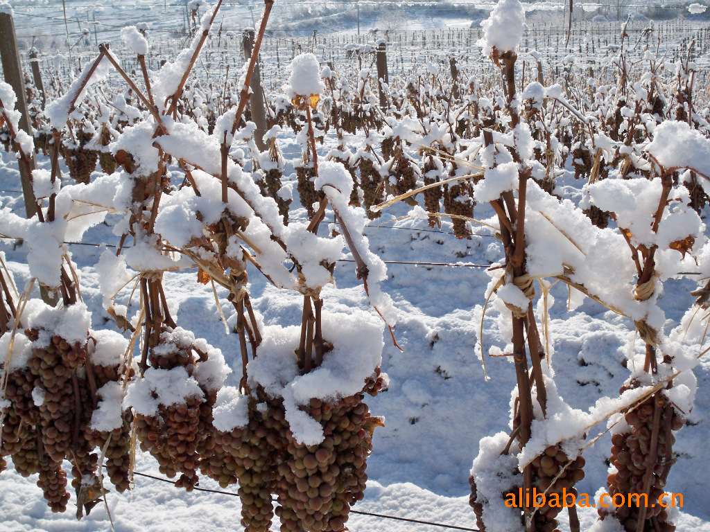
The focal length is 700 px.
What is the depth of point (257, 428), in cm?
68.5
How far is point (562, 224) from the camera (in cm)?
64.2
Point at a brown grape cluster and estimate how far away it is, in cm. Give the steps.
Location: (172, 422)
Edge pixels: (166, 328), (177, 485)
Size in the image = √((177 − 166)² + (485 − 328)²) = 157 px
Actual size ≈ 16.4 cm
Depth = focal length × actual size / size in the image = 700 × 16.4 / 157 = 73.1 cm
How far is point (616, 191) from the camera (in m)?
0.632
